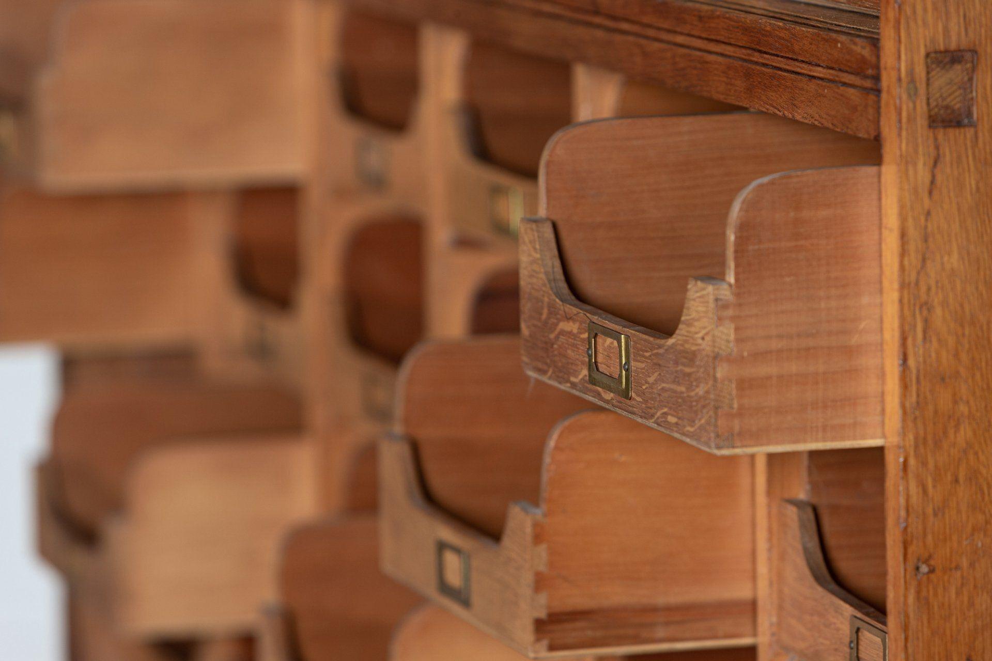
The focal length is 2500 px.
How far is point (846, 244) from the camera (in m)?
1.604
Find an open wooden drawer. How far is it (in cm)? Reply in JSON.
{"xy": [710, 280], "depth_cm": 160.3}
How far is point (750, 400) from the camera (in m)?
1.602
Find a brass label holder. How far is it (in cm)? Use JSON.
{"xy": [622, 365], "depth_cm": 171.7}
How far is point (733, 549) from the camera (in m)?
1.903
